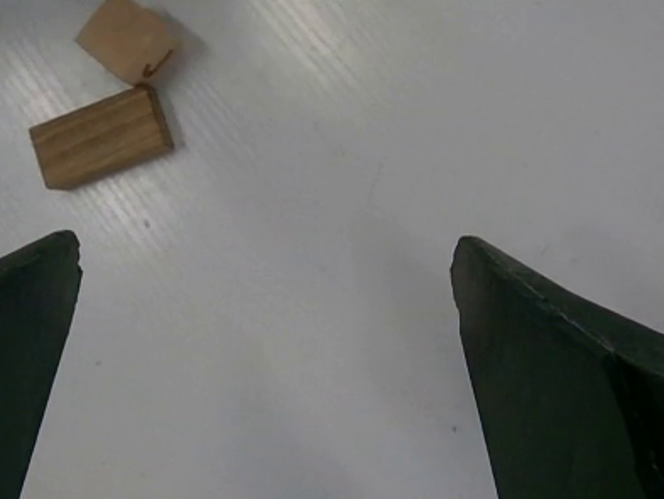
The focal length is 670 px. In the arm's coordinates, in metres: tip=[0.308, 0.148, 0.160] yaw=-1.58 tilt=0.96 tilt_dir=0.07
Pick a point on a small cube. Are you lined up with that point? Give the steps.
Small cube: pixel (132, 43)
Where the gripper would land if lowered vertically: (317, 233)
Error right in the picture ≈ -0.076 m
Error up in the picture ≈ 0.080 m
Picture right, in the arm's axes = (cos(yaw), sin(yaw)) = (cos(-1.58), sin(-1.58)) = (-0.009, -1.000)
Picture up, in the arm's axes = (-sin(yaw), cos(yaw)) = (1.000, -0.009)
Move = error right × picture right + error up × picture up = -0.076 × (-0.009, -1.000) + 0.080 × (1.000, -0.009) = (0.081, 0.075) m
Target = tip + move = (0.308, 0.148) + (0.081, 0.075) = (0.389, 0.223) m
Length of the move = √(0.081² + 0.075²) = 0.110 m
Lined up (within 0.02 m)? 0.110 ≥ 0.02, so no
